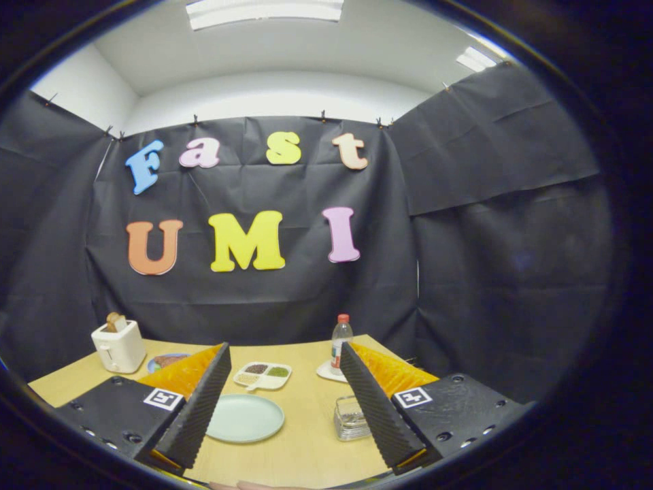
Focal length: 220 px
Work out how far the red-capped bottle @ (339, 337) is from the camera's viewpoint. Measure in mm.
Estimated at 557 mm.

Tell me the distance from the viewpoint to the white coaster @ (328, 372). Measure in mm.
It's about 563 mm away.

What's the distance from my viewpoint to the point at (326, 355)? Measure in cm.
It's 70.1 cm away.

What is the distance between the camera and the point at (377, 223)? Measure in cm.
About 114.6 cm.

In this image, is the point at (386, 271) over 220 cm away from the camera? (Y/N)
N

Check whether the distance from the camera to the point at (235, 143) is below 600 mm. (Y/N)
N

